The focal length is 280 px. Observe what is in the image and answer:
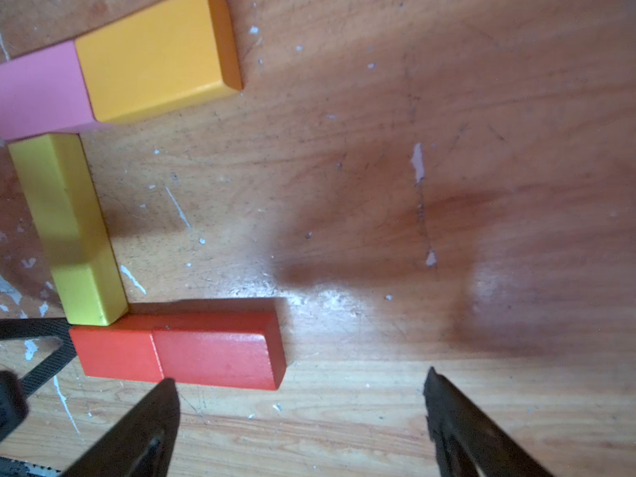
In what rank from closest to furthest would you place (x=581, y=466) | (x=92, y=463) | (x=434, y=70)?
1. (x=92, y=463)
2. (x=434, y=70)
3. (x=581, y=466)

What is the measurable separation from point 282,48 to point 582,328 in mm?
143

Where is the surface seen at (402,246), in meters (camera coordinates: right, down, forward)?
(0.033, 0.003, 0.112)

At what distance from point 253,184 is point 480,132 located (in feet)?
0.282

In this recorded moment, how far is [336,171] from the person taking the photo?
11.1 cm

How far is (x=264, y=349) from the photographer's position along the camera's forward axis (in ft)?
0.400

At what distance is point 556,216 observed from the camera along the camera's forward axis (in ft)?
0.322

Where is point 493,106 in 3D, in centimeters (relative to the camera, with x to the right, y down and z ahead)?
(5.7, -4.0, 9.4)

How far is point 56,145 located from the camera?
0.409ft

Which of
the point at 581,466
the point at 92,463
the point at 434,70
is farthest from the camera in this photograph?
the point at 581,466

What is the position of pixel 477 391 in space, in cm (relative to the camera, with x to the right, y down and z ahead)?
(6.5, 5.8, 12.0)

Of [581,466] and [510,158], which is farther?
[581,466]

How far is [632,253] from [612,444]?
70 mm

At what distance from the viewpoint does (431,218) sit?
10.7cm

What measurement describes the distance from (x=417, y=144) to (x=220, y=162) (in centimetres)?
8.1

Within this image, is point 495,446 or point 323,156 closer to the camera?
point 495,446

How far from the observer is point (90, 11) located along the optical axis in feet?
0.387

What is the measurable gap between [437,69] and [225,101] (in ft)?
0.263

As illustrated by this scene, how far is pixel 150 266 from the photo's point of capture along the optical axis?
0.146m

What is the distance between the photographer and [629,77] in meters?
0.085

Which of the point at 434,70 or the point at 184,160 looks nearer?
the point at 434,70

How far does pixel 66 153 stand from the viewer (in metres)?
0.128

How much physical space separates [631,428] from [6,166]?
31.4cm
